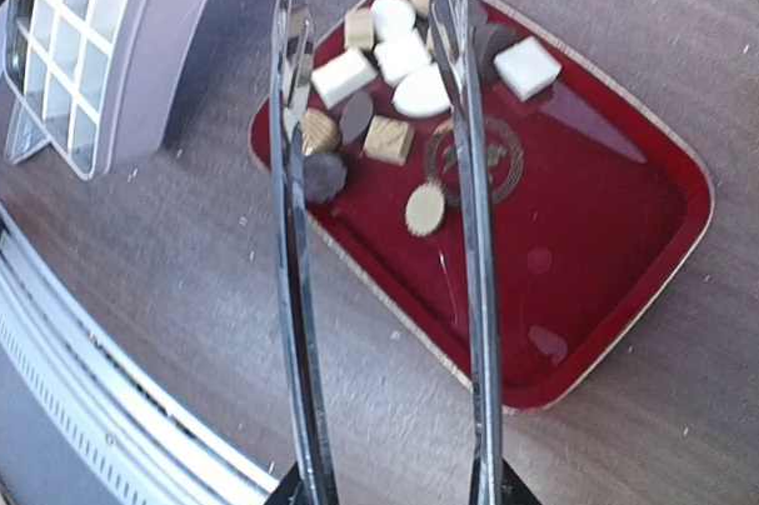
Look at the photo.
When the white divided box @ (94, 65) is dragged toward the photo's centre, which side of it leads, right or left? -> right
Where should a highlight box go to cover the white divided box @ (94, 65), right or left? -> left
